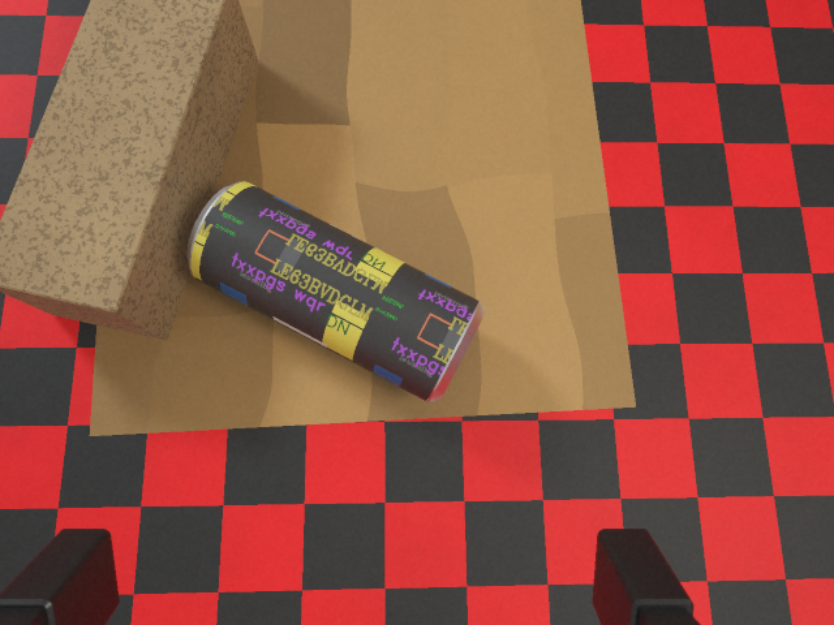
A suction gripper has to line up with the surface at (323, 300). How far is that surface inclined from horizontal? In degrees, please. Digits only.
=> 26
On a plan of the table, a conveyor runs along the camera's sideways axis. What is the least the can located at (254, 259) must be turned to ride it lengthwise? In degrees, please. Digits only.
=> 28
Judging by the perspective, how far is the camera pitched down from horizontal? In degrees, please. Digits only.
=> 76
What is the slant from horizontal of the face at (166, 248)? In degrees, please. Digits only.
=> 90
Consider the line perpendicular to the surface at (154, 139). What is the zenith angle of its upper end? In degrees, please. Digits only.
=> 0
